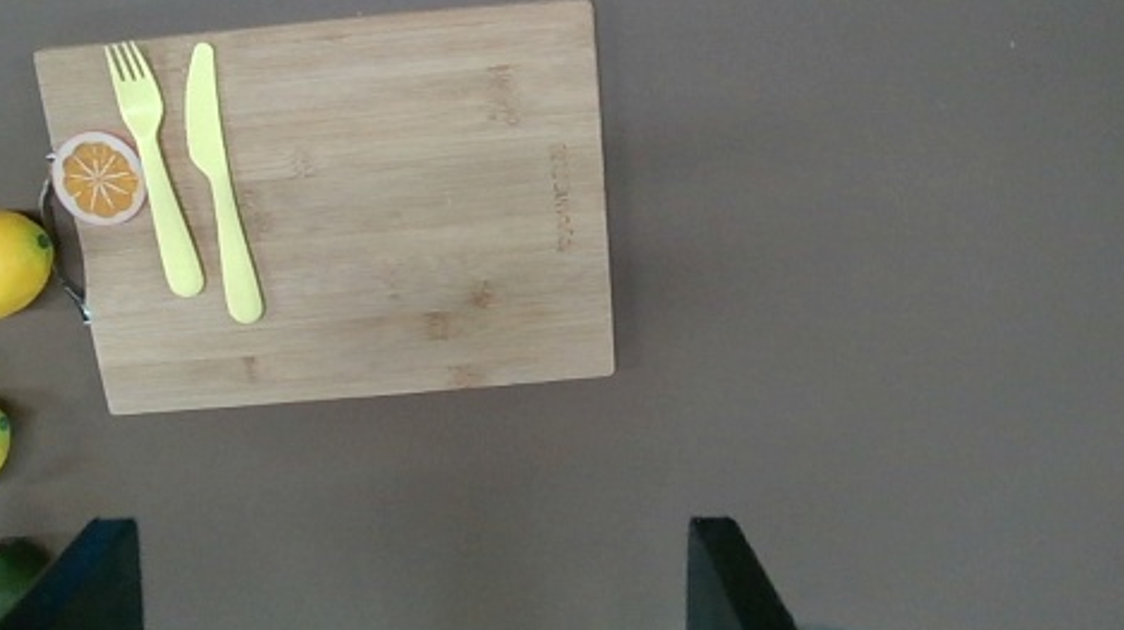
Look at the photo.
Operator: Would you mind estimating how wide the cutting board is?
A) 24 inches
B) 13 inches
C) 7 inches
Robot: B
Operator: Is the orange at column 97, row 171 small enough across to fit a 1.1 inches opening?
A) Yes
B) No
Robot: B
